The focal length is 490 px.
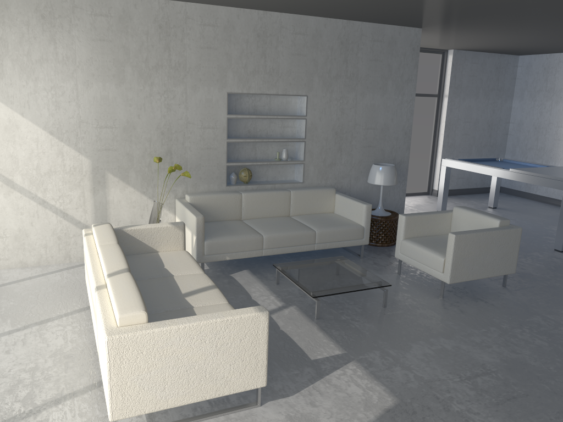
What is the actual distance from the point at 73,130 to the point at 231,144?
5.35 feet

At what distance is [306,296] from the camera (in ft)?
13.7

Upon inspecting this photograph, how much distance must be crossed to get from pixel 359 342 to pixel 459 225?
196 centimetres

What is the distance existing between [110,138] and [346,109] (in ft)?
8.64

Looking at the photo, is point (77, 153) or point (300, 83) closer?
point (77, 153)

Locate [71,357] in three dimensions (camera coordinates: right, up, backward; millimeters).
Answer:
(-1331, -934, -3095)

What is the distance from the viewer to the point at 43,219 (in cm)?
457

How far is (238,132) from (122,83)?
4.40 ft

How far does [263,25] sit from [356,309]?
301 centimetres

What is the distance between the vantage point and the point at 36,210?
14.9 feet

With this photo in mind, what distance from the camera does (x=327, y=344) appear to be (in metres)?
3.38

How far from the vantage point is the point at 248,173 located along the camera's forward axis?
5386 mm

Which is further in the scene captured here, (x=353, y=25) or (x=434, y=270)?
(x=353, y=25)

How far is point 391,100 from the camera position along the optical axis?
588cm

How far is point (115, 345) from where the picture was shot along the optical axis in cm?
221

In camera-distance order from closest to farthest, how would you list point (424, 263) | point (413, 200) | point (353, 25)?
point (424, 263) < point (353, 25) < point (413, 200)

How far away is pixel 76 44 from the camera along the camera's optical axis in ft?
14.3

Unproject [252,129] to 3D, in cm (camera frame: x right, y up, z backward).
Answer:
(-33, 91, -545)

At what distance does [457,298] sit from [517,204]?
4.83 meters

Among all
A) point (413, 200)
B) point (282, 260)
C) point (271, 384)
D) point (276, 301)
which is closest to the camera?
point (271, 384)

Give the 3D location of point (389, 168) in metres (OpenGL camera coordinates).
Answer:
(1.22, 0.48, -5.51)

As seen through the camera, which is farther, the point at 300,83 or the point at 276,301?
the point at 300,83

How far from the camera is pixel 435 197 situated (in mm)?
8596
